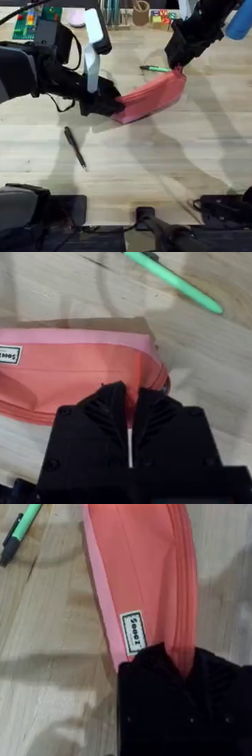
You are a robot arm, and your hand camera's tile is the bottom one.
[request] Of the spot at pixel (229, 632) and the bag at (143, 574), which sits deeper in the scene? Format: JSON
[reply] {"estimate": "spot at pixel (229, 632)"}
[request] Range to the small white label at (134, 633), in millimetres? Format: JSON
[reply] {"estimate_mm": 211}
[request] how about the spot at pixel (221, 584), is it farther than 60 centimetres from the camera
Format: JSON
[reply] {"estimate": false}
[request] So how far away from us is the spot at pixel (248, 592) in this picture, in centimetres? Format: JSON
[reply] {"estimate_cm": 30.1}
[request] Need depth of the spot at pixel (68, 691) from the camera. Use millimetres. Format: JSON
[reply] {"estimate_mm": 244}
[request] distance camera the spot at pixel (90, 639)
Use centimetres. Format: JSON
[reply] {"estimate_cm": 25.9}
